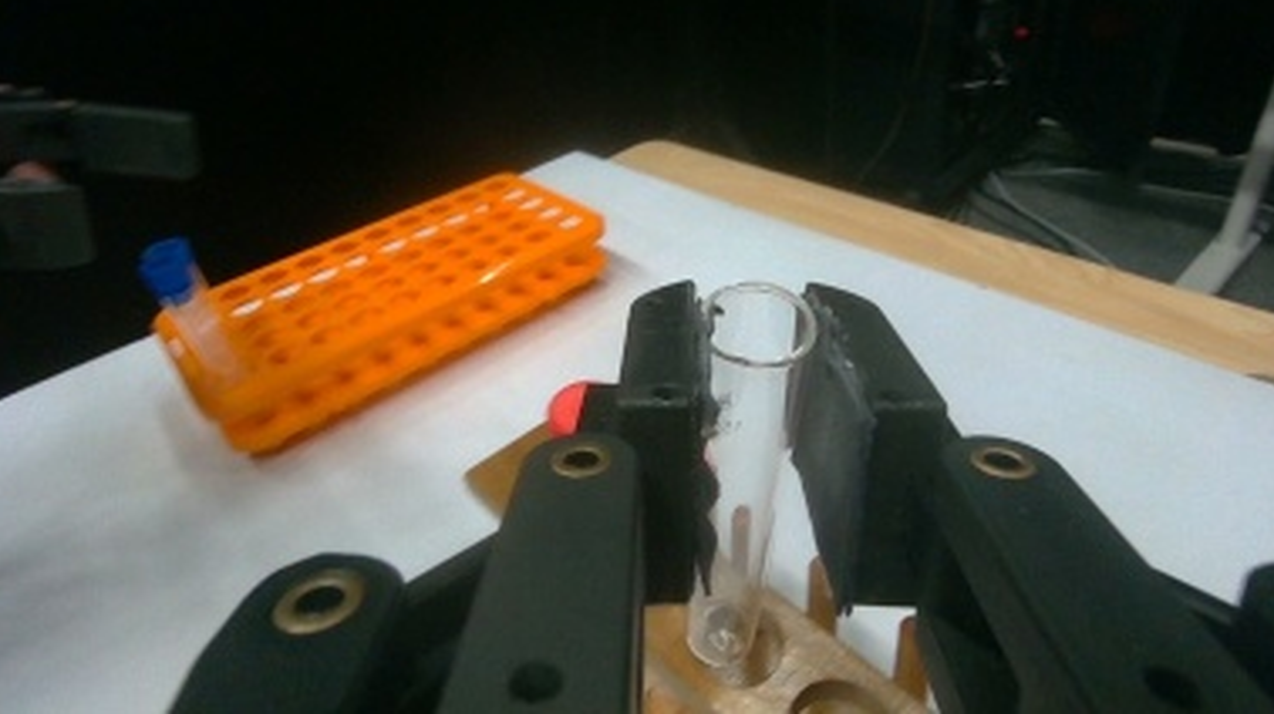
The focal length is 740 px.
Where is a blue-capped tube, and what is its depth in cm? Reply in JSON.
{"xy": [170, 267], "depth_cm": 31.4}
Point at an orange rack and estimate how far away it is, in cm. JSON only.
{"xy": [352, 314], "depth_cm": 39.6}
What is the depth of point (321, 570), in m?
0.06
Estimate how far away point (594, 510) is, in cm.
6.4
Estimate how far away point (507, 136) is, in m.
1.32
